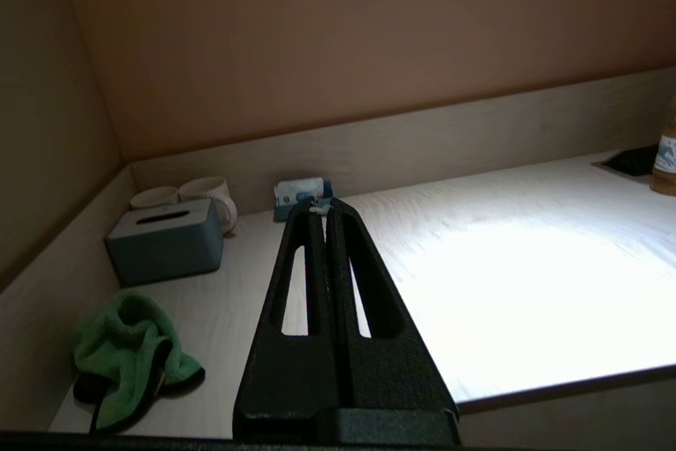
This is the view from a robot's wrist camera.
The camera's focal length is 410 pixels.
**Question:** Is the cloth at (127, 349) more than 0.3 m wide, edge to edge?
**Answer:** No

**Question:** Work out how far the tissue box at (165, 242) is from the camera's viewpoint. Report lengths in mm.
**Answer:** Looks like 629 mm.

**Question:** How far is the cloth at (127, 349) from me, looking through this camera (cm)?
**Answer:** Somewhere near 45.4 cm.

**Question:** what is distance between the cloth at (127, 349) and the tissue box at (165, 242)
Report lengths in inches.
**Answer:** Roughly 8.2 in.

